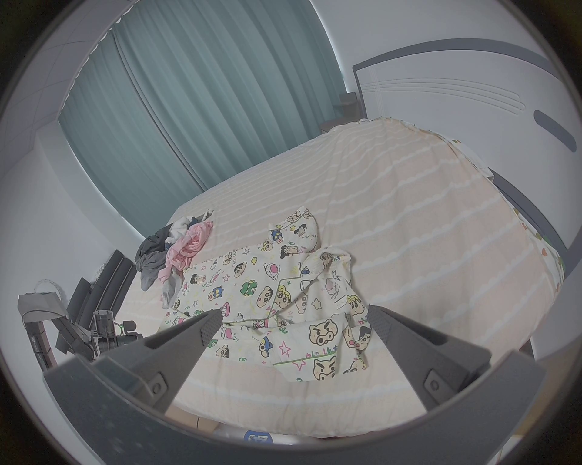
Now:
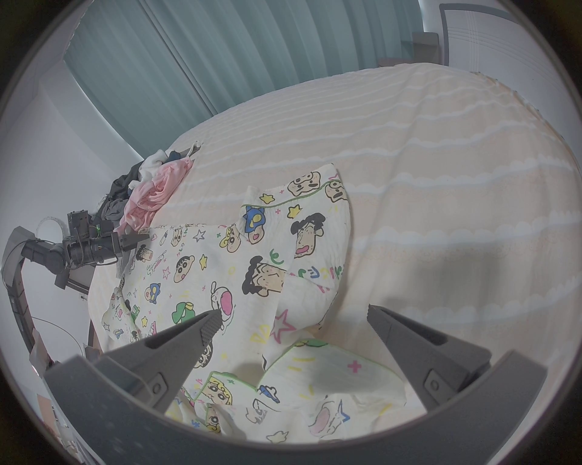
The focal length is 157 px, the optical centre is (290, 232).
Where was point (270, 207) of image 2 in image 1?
[282, 229]
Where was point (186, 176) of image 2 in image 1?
[212, 232]
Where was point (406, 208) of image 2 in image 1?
[335, 212]
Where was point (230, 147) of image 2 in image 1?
[240, 209]
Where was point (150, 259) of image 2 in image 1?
[204, 280]
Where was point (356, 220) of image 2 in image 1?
[318, 223]
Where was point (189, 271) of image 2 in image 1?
[245, 269]
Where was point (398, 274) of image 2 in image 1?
[337, 232]
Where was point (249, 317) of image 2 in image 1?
[287, 264]
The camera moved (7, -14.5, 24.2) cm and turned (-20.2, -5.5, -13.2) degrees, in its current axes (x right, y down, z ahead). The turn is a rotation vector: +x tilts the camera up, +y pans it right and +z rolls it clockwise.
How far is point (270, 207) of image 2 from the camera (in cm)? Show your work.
Same point in image 1: (282, 229)
Lens distortion: small
Corrected for the turn = (282, 229) rotated by (20.2, 5.5, 13.2) degrees = (305, 171)
Disparity in y = 171 − 207 = -36 px
Pixels from centre = 171 − 232 = -61 px
Depth = (focal length × move down − pixels from centre × move ahead) ÷ disparity = (157 × (-14.5) − (-61) × 24.2) ÷ (-36) = (-2276.5 − (-1476.2)) ÷ (-36) = -800.3 ÷ (-36) = 22.2 cm
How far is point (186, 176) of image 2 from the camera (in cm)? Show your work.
Same point in image 1: (212, 232)
Lens distortion: too large to triangulate
Depth by eye ≈ 43.9 cm
